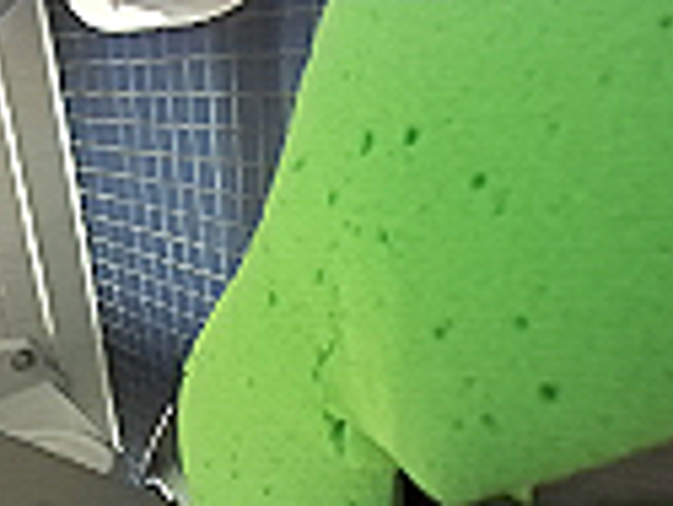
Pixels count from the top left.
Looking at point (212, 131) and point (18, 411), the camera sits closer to point (212, 131).
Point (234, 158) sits 73.1 cm from the camera.
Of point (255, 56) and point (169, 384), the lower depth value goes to point (255, 56).
